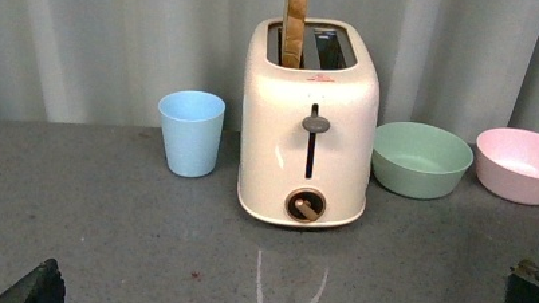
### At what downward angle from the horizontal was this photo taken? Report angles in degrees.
29

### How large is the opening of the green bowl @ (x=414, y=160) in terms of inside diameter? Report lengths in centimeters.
12.3

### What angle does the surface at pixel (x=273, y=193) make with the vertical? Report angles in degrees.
1

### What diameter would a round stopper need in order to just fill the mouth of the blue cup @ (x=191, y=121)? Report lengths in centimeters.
7.5

